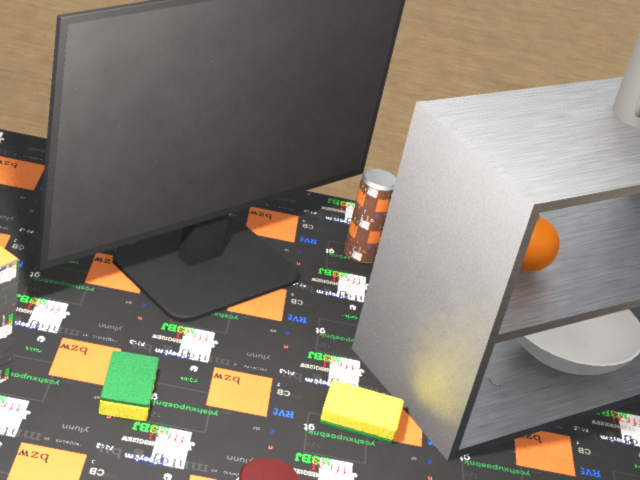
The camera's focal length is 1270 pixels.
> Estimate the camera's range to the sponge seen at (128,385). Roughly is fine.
1.5 m.
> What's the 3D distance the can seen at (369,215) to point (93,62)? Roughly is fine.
0.5 m.
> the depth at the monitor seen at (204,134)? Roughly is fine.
1.6 m.
